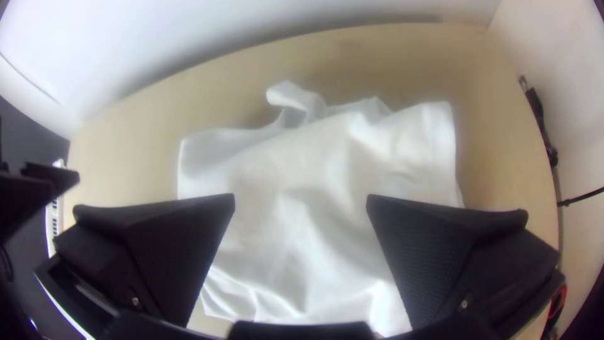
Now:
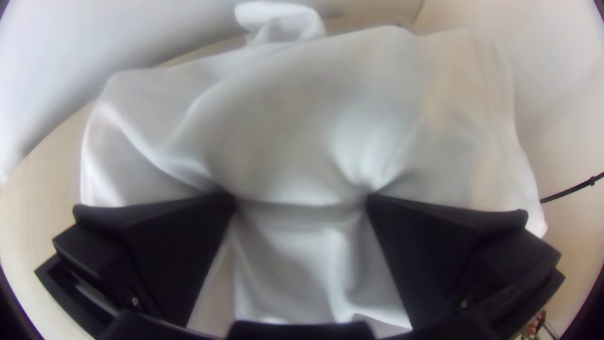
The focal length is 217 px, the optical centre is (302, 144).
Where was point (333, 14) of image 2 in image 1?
[434, 19]
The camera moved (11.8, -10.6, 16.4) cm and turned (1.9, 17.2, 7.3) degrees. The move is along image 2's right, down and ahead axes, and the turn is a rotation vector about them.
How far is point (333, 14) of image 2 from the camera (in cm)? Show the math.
In image 1: (434, 19)
Lens distortion: too large to triangulate
Depth ≈ 41.5 cm
